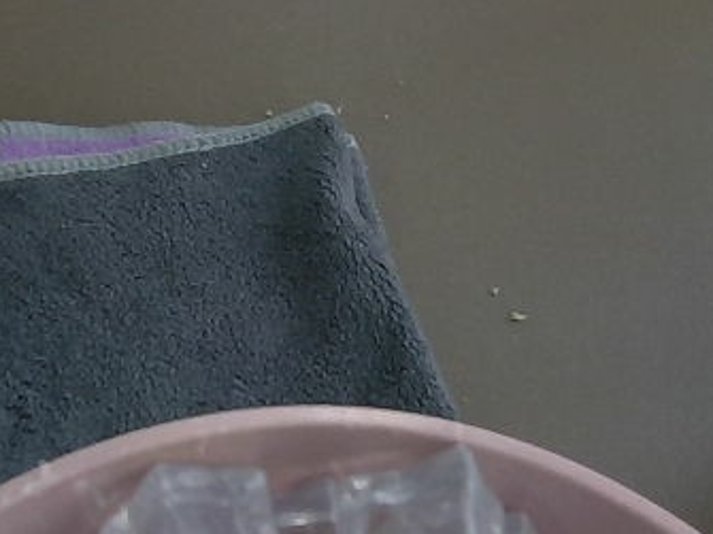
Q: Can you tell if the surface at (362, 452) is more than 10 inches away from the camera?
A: no
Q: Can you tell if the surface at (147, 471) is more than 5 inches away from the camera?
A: yes
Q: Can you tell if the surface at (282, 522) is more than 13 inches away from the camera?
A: no
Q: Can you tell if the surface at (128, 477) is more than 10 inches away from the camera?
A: no
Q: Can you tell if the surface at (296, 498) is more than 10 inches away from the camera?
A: no
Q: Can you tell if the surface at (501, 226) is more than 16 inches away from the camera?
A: no
